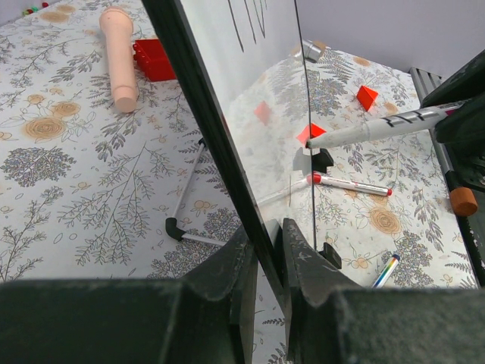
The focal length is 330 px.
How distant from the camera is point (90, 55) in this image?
20.21 inches

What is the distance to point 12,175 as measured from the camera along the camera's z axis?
1.108ft

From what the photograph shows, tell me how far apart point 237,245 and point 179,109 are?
0.385 metres

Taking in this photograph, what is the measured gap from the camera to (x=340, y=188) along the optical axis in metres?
0.412

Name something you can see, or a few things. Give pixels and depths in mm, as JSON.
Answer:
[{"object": "red-capped marker", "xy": [348, 184], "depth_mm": 410}]

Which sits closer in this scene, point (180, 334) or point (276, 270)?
point (180, 334)

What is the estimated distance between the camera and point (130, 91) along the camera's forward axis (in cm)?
43.2

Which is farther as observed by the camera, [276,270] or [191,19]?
[276,270]

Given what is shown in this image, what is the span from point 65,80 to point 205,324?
498 mm

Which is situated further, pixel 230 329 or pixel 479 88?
pixel 479 88

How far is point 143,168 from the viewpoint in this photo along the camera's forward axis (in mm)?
375

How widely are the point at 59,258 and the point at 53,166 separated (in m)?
0.112

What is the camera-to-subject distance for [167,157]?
393mm

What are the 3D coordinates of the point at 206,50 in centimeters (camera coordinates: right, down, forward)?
(-0.8, -3.0, 7.5)

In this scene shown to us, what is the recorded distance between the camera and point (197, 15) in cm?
7.1

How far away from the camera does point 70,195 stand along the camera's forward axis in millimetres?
333

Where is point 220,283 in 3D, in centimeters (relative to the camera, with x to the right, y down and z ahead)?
(-0.5, 2.3, 7.5)

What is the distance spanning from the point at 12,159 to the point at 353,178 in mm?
391
